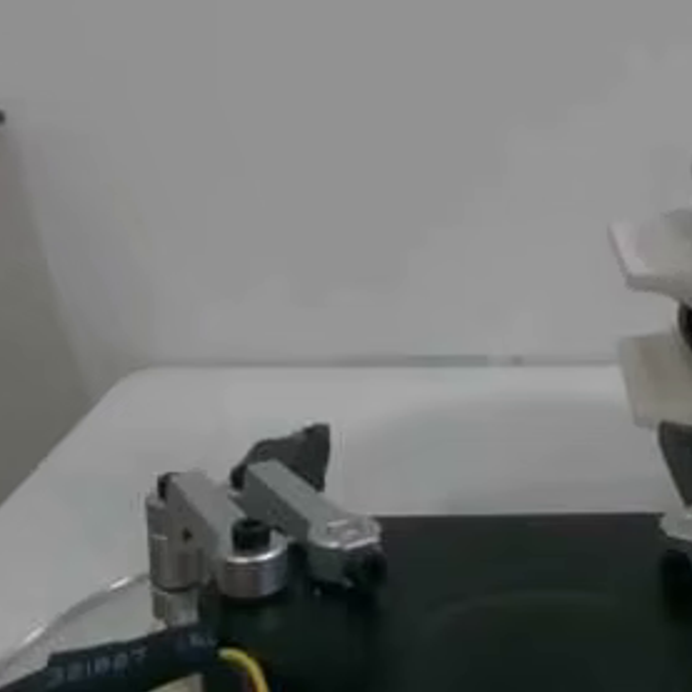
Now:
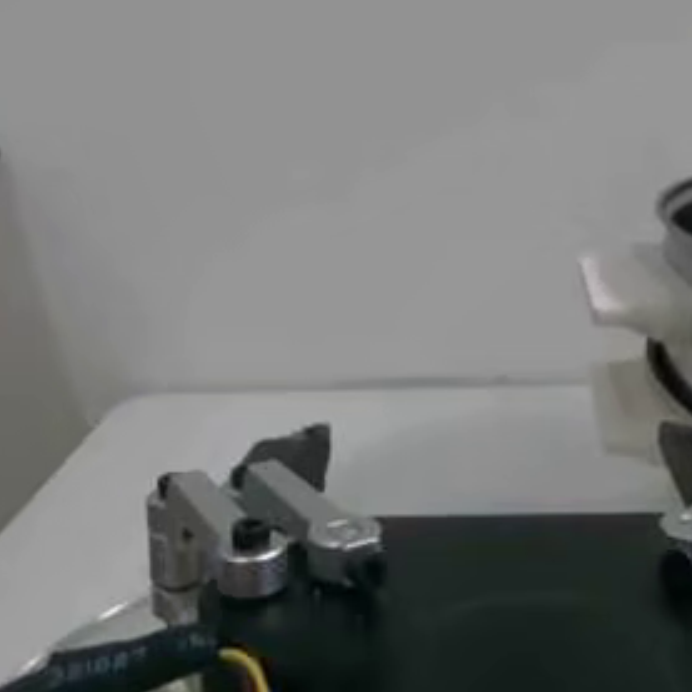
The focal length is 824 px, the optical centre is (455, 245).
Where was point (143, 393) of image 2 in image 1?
[148, 366]
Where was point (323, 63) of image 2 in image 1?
[337, 29]
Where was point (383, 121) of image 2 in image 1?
[398, 90]
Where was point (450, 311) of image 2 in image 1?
[463, 287]
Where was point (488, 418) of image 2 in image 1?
[500, 397]
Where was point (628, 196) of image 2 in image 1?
[658, 177]
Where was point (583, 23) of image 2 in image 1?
out of view
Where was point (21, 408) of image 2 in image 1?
[24, 379]
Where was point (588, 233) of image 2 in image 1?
[606, 210]
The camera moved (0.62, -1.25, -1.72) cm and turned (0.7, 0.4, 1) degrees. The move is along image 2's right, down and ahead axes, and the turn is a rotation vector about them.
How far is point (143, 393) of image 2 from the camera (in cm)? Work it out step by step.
In image 1: (148, 366)
Lens distortion: small
Without the rotation = (148, 366) rotated by (-0.7, -0.4, -1) degrees = (143, 382)
Shift in y = 382 - 393 = -11 px
Pixels from centre = 382 - 245 = 137 px
Depth = (focal length × move down - pixels from centre × move ahead) / shift = (824 × (-1.25) - 137 × (-1.72)) / (-11) = (-1030 - (-235.64)) / (-11) = -794.36 / (-11) = 72.2 cm
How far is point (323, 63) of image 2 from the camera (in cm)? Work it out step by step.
In image 1: (337, 29)
Lens distortion: small
Without the rotation = (337, 29) rotated by (-0.7, -0.4, -1) degrees = (328, 42)
Shift in y = 42 - 63 = -21 px
Pixels from centre = 42 - 245 = -203 px
Depth = (focal length × move down - pixels from centre × move ahead) / shift = (824 × (-1.25) - (-203) × (-1.72)) / (-21) = (-1030 - 349.16) / (-21) = -1379.16 / (-21) = 65.7 cm
